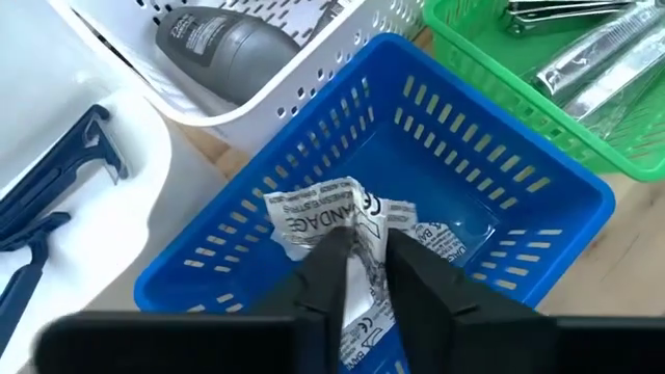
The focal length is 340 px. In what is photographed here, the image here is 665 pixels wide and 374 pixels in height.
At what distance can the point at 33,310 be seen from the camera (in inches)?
7.28

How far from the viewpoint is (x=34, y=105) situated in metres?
0.19

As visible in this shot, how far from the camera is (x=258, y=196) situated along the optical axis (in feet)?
0.49

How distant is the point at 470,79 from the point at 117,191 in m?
0.20

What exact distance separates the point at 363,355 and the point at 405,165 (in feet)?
0.33

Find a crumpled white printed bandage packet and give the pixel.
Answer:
[343,212]

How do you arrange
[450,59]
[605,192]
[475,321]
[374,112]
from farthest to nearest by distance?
1. [374,112]
2. [450,59]
3. [605,192]
4. [475,321]

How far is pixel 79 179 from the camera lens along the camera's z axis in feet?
0.64

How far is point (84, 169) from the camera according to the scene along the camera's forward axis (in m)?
0.20

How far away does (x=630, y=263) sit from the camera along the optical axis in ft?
0.54

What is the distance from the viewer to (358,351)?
0.538 ft

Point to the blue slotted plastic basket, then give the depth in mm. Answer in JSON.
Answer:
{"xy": [488, 171], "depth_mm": 157}

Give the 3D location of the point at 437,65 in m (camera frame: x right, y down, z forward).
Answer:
(0.042, -0.050, 0.136)

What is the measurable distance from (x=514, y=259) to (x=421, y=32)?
4.39 inches

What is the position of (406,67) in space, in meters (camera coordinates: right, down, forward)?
(0.031, -0.053, 0.145)

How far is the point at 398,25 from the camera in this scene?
0.15 meters

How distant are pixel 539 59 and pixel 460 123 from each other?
8.7 cm

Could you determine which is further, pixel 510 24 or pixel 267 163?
pixel 510 24

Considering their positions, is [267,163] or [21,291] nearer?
[267,163]
